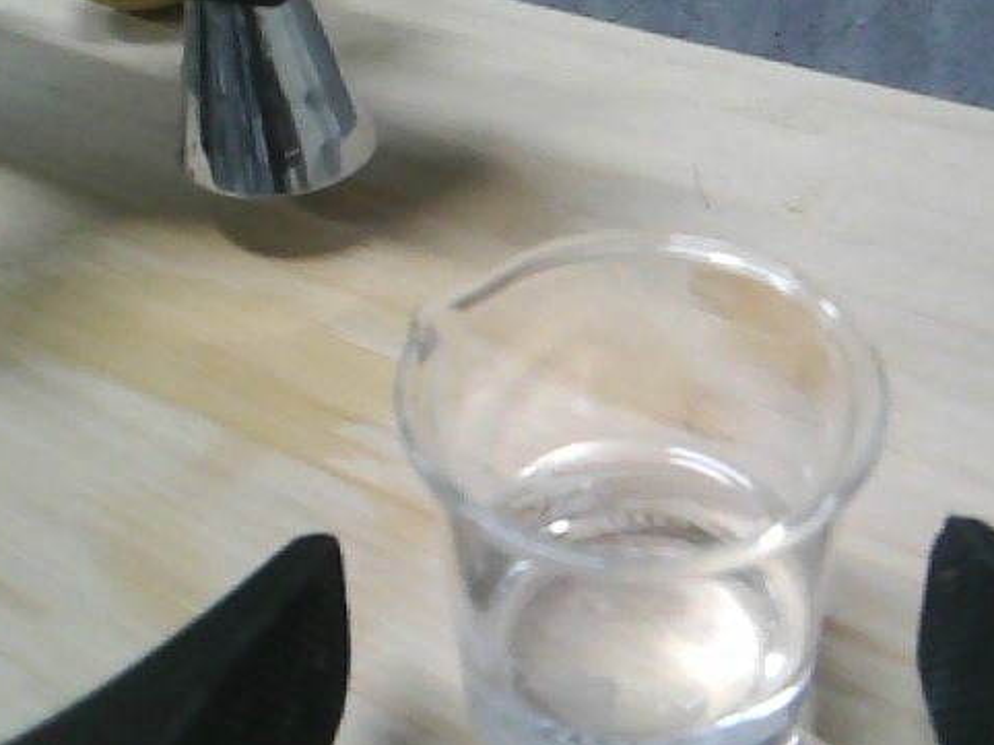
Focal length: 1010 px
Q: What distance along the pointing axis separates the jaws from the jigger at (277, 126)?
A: 11.0 cm
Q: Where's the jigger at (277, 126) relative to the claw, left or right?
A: left
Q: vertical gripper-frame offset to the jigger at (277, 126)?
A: up 3.6 cm
